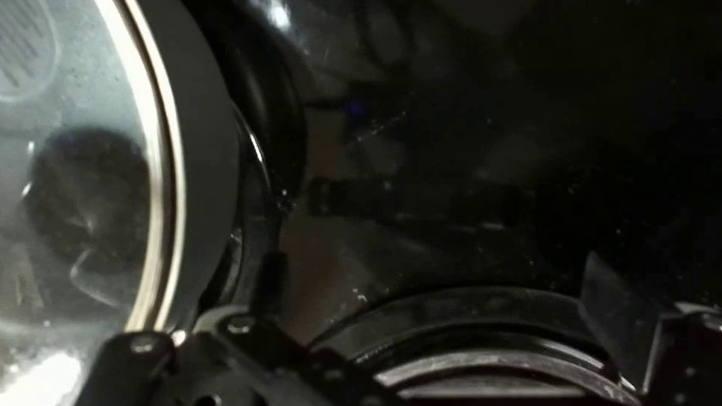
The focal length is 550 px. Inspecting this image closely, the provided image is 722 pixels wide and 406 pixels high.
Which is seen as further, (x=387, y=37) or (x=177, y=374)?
(x=387, y=37)

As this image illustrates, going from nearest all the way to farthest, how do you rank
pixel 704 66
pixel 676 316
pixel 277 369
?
pixel 277 369 < pixel 676 316 < pixel 704 66

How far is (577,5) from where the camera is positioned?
0.212 m

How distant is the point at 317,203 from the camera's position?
0.762ft

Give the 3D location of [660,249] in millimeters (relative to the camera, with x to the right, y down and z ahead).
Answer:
(121, 19, 226)

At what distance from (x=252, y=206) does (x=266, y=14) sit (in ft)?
0.257

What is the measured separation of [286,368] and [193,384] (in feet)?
0.088

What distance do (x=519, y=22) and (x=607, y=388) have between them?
150 millimetres

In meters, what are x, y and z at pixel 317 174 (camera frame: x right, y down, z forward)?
(-0.019, -0.012, 0.230)

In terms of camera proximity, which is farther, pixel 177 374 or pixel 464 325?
pixel 464 325

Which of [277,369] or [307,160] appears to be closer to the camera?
[277,369]

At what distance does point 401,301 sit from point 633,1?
146 mm

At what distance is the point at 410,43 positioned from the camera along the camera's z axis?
219 millimetres

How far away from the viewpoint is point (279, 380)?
0.091 m

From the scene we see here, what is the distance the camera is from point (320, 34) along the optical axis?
0.220 m

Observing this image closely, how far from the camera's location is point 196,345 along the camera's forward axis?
11.4 centimetres

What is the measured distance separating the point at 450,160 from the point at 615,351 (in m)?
0.102

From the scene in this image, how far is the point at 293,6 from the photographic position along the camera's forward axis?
21.9cm

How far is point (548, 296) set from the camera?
0.228 m

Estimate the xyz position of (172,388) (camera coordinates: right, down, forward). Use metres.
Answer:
(-0.037, 0.036, 0.104)

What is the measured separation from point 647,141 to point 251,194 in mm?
160

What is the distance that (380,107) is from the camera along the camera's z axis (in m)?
0.224

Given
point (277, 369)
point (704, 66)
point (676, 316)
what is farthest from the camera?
point (704, 66)
